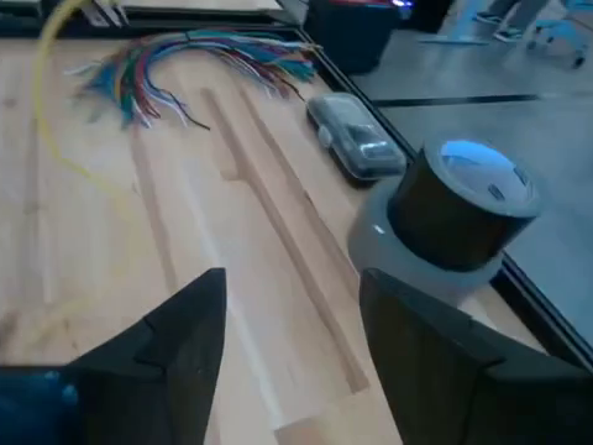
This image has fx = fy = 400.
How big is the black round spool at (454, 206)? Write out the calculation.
Physical span: about 11.1 cm
Edge pixels: (411, 250), (504, 157)
Span in the image = sqrt((504 - 411)^2 + (250 - 157)^2) = 132 px
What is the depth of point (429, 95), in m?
2.290
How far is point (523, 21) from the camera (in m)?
3.179
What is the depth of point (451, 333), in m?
0.069
